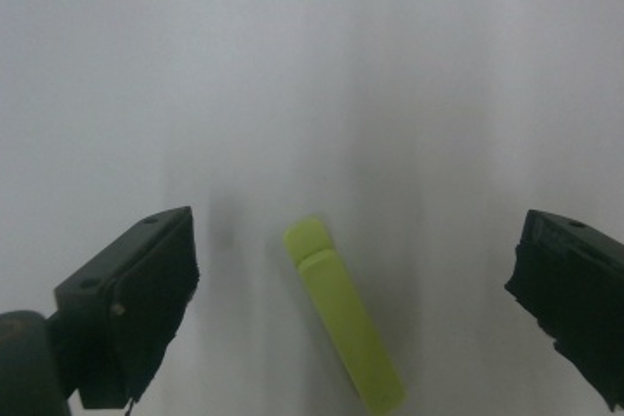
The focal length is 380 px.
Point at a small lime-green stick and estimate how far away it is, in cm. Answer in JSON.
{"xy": [344, 326], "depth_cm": 11.5}
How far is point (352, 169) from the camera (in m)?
0.13
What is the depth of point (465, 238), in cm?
13.2
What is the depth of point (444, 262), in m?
0.13
